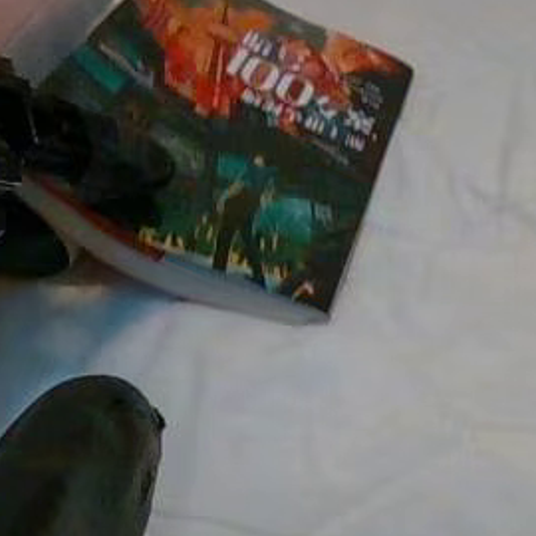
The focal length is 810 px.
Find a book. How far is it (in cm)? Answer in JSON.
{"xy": [272, 110], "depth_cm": 39.7}
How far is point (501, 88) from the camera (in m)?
0.464
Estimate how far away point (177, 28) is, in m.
0.397
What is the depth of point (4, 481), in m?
0.073
